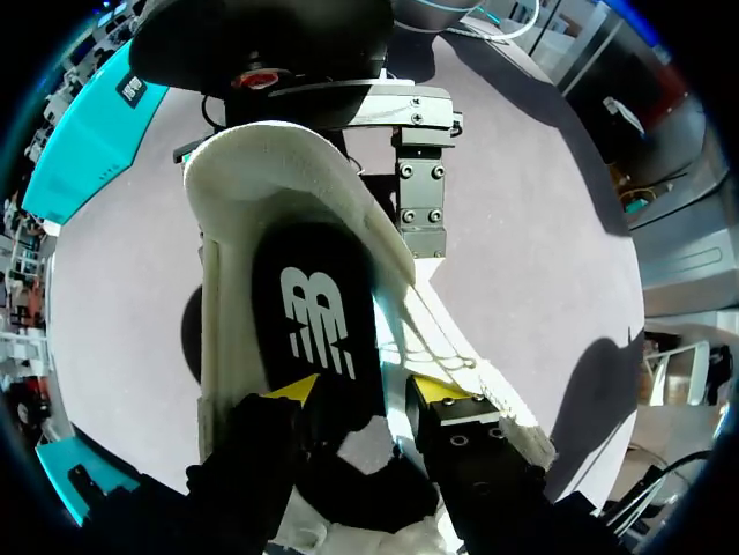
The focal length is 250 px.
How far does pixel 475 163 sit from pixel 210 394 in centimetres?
23.1

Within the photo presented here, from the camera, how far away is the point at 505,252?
0.541ft

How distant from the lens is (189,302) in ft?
0.51

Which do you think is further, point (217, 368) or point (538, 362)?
point (538, 362)

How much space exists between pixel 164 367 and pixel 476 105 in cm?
38.8

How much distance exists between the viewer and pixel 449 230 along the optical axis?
16.6cm

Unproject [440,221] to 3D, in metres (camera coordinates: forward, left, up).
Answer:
(0.104, -0.033, 0.028)

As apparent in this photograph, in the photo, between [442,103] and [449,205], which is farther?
[449,205]

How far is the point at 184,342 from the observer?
0.492 feet

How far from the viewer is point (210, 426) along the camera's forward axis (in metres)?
0.06

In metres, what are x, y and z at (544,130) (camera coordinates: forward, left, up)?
(0.188, -0.209, 0.180)

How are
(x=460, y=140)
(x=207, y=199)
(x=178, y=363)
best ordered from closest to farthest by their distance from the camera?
1. (x=207, y=199)
2. (x=178, y=363)
3. (x=460, y=140)

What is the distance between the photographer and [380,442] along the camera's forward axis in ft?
0.46

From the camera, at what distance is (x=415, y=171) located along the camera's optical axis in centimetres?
9.4

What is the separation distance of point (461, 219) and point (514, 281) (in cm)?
6.3

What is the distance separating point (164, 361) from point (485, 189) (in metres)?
0.31

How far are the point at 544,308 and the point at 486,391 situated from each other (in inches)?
4.92

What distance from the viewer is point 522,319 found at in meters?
0.16

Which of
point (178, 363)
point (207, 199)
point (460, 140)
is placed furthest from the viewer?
point (460, 140)

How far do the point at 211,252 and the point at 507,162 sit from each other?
23.3cm

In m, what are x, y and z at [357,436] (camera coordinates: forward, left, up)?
(0.141, 0.007, -0.102)

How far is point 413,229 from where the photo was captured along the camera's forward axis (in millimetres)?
104

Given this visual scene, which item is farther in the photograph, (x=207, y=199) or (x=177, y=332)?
(x=177, y=332)
